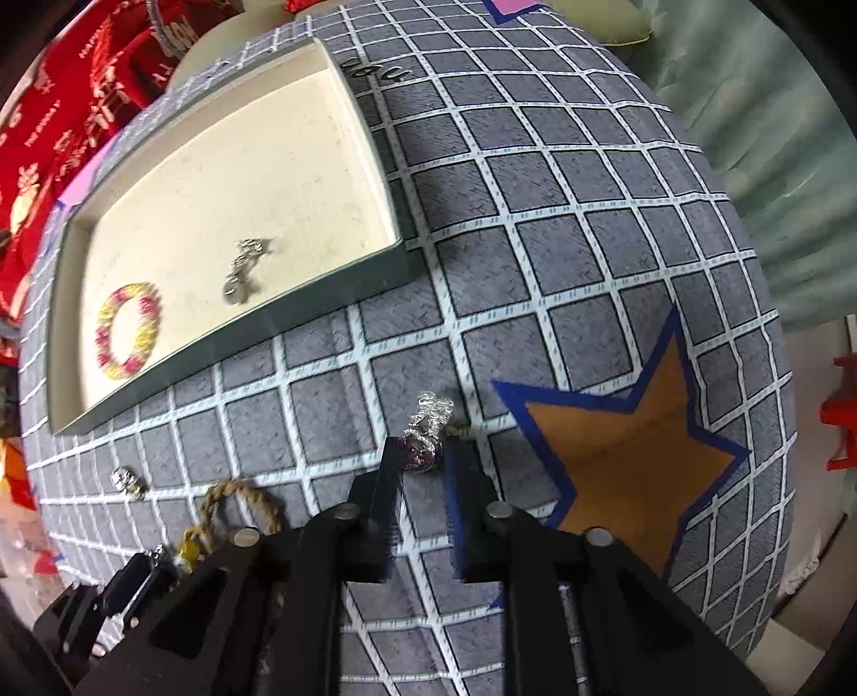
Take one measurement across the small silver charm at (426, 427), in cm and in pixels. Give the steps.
Actual span ≈ 3.0 cm
Opposite edges: (413, 472), (436, 394)
Span in pixels = sqrt((436 - 413)^2 + (472 - 394)^2) = 81 px
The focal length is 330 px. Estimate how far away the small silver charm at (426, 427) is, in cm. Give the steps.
Distance = focal length * actual span / span in pixels = 330 * 3.0 / 81 = 12.2 cm
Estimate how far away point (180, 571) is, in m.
0.127
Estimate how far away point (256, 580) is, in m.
0.054
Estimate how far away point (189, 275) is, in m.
0.143
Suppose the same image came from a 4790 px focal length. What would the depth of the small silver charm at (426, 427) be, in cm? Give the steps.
Distance = focal length * actual span / span in pixels = 4790 * 3.0 / 81 = 177.4 cm
